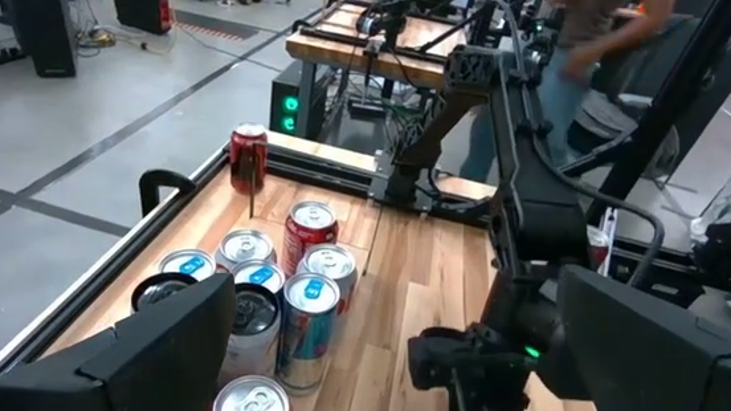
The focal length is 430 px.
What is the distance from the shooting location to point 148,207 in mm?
762

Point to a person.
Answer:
(595, 16)

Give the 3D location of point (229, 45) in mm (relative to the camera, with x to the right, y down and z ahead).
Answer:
(-1321, -1550, 4146)

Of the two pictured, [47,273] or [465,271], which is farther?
[47,273]

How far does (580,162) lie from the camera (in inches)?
30.00

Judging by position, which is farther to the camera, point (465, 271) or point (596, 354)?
point (465, 271)

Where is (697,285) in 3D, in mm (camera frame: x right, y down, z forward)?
(613, 149, 811)

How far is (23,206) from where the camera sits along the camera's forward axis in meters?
1.86

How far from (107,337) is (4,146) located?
9.507ft

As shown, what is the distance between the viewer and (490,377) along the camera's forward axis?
372 millimetres

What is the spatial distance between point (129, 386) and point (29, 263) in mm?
2015

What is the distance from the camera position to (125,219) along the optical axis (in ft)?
6.28

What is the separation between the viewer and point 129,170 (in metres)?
2.24

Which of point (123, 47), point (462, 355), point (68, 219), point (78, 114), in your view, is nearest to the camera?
point (462, 355)

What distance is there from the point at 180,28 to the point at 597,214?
14.920 feet

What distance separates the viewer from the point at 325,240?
1.636 feet

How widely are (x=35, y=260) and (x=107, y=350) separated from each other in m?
2.02

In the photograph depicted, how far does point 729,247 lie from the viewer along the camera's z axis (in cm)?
77.1
